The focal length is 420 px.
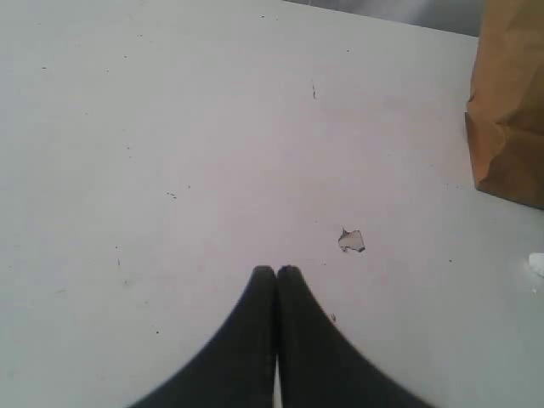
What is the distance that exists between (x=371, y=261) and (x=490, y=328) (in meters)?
0.087

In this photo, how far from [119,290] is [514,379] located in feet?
0.816

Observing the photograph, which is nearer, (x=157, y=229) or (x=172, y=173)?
(x=157, y=229)

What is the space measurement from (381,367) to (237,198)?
0.156 metres

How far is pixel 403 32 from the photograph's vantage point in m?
0.652

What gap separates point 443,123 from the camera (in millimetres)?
471

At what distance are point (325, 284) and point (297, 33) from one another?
15.99 inches

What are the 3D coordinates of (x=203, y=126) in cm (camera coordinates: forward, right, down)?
(39.1, -6.3, -5.5)

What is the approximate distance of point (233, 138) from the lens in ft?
1.263

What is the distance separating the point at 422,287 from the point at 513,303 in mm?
68

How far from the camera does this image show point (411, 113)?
1.556 feet

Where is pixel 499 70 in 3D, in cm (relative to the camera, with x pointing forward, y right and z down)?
(37.2, 20.1, -10.0)

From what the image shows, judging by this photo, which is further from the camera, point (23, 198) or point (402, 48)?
point (402, 48)

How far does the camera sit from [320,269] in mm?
294

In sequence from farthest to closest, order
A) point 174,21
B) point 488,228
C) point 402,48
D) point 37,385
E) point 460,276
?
point 402,48, point 174,21, point 488,228, point 460,276, point 37,385

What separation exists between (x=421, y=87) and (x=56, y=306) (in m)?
0.459

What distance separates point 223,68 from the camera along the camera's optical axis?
1.565 ft

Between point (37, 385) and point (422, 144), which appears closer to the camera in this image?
point (37, 385)

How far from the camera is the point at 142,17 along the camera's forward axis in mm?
536

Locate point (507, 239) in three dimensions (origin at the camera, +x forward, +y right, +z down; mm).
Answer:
(353, 197, 45)

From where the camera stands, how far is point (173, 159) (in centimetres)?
35.1

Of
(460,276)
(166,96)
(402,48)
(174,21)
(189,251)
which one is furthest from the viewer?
(402,48)

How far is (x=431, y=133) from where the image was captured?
452 millimetres
